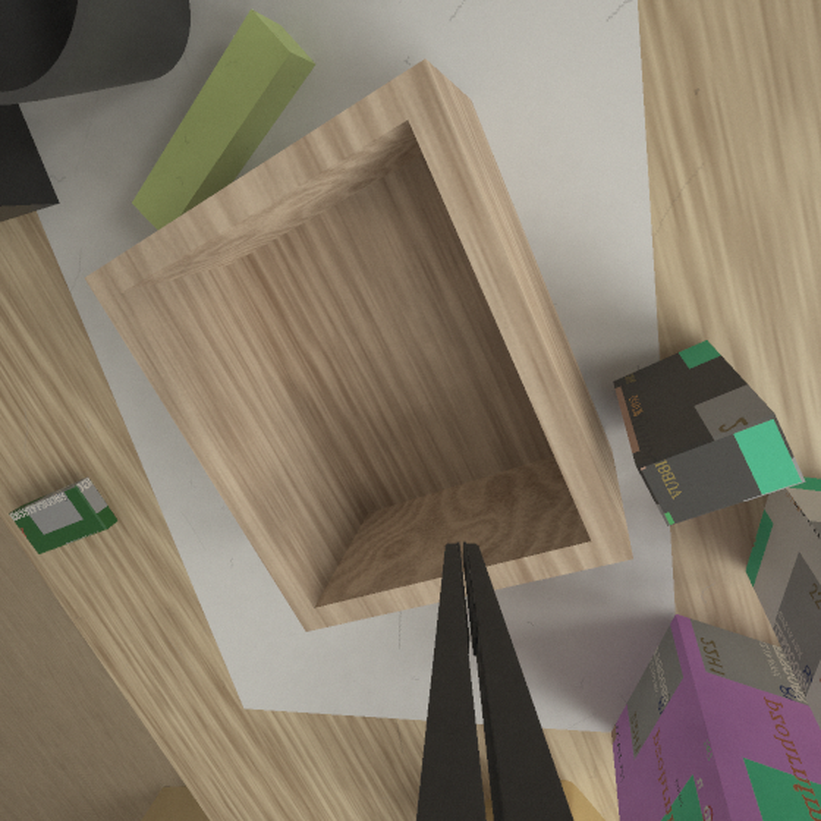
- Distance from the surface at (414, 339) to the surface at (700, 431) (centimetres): 10.0
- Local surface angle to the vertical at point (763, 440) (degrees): 90
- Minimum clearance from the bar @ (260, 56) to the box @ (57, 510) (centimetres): 14.5
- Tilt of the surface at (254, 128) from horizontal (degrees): 90
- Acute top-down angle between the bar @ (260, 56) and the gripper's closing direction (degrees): 45
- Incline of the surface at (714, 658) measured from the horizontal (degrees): 90
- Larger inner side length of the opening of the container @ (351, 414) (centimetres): 11.3
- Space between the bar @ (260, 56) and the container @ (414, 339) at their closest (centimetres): 0.9
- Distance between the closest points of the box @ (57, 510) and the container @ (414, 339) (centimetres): 13.0
